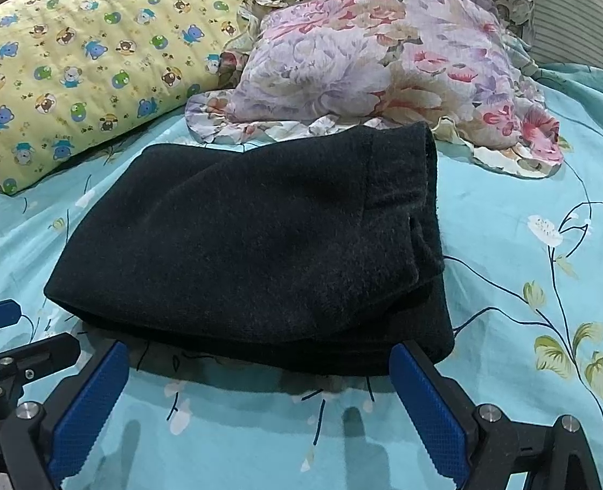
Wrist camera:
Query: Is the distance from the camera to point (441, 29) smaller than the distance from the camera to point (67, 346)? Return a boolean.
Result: False
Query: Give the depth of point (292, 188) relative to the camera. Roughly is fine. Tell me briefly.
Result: It's 16 cm away.
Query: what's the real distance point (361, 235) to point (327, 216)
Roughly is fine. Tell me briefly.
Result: ~2 cm
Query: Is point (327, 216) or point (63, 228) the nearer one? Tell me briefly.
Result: Closer: point (327, 216)
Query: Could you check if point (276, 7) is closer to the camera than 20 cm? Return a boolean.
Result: False
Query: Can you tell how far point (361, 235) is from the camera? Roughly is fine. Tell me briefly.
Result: Roughly 14 cm from the viewpoint.
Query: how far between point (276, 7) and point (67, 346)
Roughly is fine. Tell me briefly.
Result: roughly 54 cm
